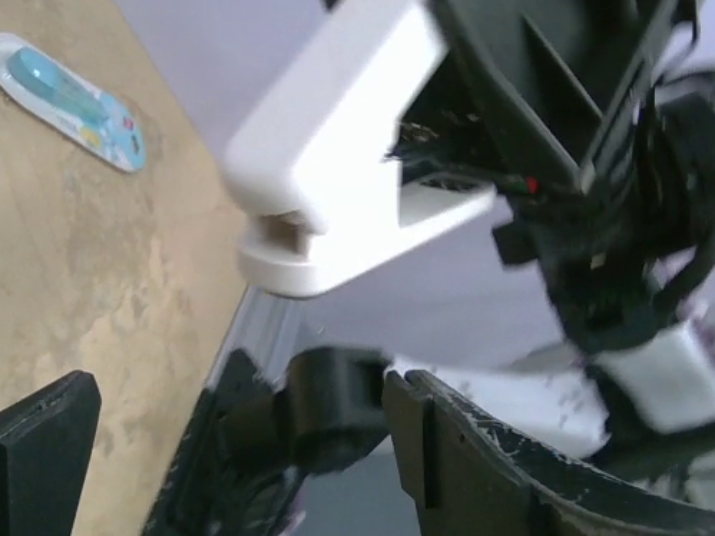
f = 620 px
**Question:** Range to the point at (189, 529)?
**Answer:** 42.8 centimeters

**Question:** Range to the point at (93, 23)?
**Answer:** 57.5 centimeters

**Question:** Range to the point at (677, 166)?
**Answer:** 27.8 centimeters

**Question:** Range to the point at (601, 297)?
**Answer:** 33.6 centimeters

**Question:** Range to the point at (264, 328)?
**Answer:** 66.4 centimeters

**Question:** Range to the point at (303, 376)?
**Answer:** 45.8 centimeters

